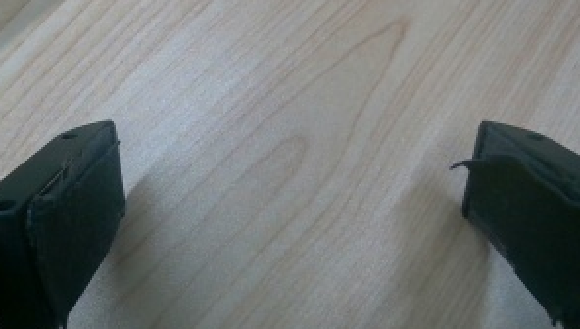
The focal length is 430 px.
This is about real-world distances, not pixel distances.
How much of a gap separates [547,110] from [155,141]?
0.103 m

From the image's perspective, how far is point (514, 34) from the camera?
12.6cm

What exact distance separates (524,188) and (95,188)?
0.075 meters

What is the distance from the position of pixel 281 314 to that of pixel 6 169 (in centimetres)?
7.5

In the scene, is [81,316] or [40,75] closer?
[81,316]

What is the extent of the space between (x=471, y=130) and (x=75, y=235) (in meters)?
0.095

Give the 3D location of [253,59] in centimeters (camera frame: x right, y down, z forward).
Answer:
(-1.0, -2.9, 11.7)

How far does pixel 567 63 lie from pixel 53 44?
0.145 meters

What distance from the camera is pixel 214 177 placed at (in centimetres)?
10.3

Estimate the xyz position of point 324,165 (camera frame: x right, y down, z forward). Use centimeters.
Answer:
(0.8, 0.0, 10.6)

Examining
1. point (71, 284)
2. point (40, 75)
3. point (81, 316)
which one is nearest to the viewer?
point (71, 284)

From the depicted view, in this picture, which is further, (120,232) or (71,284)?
(120,232)

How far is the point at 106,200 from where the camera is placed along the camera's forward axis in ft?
0.272

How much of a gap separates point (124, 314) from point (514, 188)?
3.15 inches

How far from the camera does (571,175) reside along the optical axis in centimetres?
6.5

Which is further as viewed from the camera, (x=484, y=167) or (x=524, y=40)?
(x=524, y=40)

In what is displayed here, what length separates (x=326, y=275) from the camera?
96mm

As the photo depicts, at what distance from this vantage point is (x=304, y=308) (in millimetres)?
93

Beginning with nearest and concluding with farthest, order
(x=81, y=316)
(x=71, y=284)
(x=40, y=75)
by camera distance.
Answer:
(x=71, y=284)
(x=81, y=316)
(x=40, y=75)

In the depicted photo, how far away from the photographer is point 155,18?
4.77 inches

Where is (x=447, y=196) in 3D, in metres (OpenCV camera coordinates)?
(0.038, 0.008, 0.105)

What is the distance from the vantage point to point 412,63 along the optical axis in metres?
0.120

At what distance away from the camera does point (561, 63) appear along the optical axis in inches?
4.83
